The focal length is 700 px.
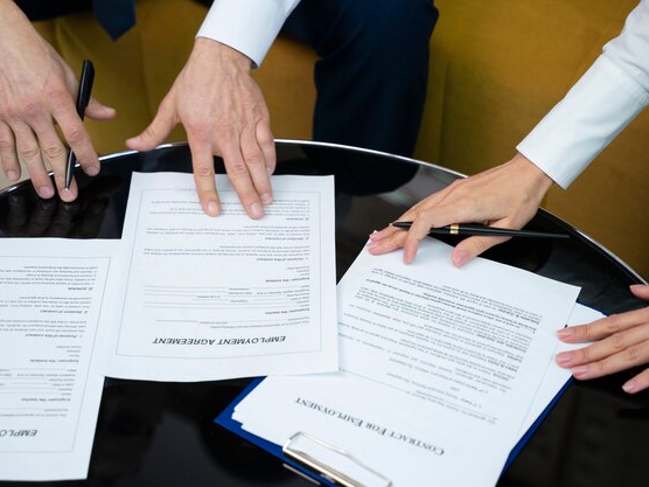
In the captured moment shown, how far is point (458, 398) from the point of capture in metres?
0.64

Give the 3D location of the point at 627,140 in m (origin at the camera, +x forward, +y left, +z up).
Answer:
(1.20, -0.52, 0.18)

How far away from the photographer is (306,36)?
1.30m

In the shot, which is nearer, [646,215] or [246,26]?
[246,26]

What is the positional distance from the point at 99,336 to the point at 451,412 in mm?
349

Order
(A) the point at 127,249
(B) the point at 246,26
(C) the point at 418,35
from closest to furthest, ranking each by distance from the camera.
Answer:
(A) the point at 127,249 < (B) the point at 246,26 < (C) the point at 418,35

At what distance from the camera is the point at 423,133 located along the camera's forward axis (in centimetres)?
148

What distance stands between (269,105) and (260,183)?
0.70 metres

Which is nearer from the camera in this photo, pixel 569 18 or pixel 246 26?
pixel 246 26

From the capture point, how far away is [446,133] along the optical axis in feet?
4.73

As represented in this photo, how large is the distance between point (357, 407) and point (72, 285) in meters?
0.34

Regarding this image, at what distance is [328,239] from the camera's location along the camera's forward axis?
82 centimetres

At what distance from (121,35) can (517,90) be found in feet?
2.63

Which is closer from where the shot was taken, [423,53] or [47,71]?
[47,71]

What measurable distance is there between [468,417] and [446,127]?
90 cm

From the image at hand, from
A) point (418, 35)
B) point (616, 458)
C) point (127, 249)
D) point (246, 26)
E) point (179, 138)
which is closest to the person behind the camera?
point (616, 458)

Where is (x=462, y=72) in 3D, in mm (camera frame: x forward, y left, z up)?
(1342, -264, 325)

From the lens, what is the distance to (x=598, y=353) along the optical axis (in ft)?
2.23

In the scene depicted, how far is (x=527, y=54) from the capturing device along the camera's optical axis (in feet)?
4.24

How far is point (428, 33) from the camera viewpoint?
1.26 m

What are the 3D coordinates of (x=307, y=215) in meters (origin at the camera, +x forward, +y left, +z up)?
(0.85, 0.02, 0.03)

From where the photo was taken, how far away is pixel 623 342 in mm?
678

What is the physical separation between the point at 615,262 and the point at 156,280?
1.71ft
